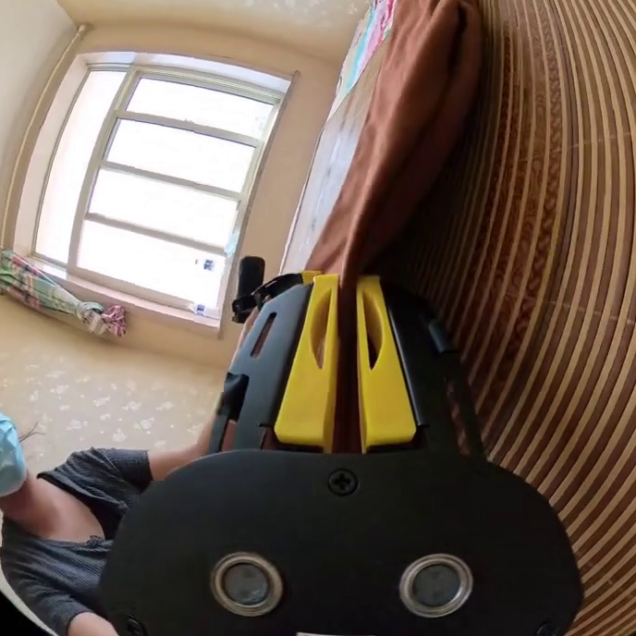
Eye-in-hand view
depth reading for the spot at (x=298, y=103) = 1.46 m
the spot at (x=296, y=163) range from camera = 1.60 m
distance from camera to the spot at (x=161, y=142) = 1.58 m
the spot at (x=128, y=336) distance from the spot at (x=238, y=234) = 1.22 m
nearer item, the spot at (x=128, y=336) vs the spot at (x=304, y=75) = the spot at (x=304, y=75)
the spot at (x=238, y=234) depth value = 1.71 m
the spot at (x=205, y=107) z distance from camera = 1.55 m
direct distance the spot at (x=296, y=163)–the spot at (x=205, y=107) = 0.97 m
